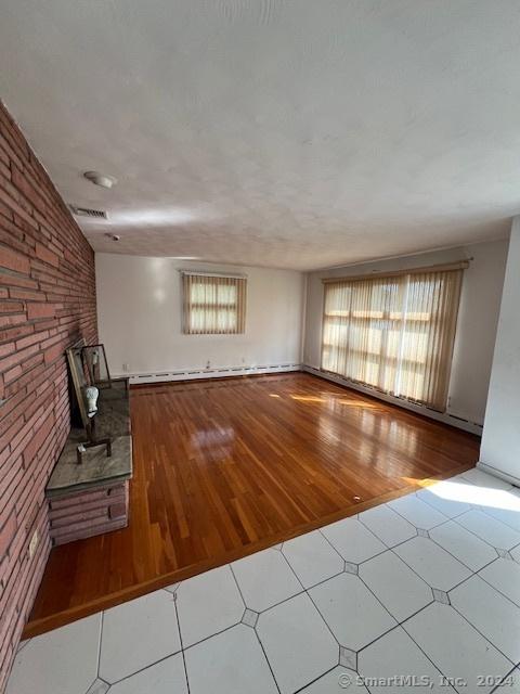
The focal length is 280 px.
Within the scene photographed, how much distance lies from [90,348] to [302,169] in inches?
114

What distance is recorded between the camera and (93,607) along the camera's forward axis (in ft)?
4.70

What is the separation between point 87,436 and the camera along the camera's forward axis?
7.54 feet

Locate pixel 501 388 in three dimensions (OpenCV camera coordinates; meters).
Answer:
(2.26, 0.39, 2.64)

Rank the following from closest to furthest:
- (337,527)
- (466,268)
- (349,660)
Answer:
(349,660)
(337,527)
(466,268)

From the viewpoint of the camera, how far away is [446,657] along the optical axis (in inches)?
50.1

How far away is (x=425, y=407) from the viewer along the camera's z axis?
13.6 ft

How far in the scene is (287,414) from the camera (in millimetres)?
4117

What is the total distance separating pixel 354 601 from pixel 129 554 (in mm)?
1341

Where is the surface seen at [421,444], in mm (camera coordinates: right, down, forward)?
(1910, 1143, 3324)

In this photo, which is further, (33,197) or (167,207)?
(167,207)

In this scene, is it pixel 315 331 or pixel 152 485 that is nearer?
pixel 152 485

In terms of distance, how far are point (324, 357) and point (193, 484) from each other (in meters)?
4.35

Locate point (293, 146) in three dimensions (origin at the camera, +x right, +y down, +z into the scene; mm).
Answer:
(175, -1057, 1491)

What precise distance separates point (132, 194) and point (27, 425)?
179 centimetres

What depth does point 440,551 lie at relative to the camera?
1.84 metres

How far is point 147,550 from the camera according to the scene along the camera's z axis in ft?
5.85

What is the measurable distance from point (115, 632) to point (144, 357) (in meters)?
4.42

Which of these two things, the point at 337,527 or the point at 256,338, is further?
the point at 256,338

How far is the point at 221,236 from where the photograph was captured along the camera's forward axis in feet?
11.5

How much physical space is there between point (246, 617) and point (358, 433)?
8.41ft

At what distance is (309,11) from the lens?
80 centimetres

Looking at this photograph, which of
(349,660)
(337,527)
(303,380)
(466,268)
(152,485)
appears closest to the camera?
(349,660)
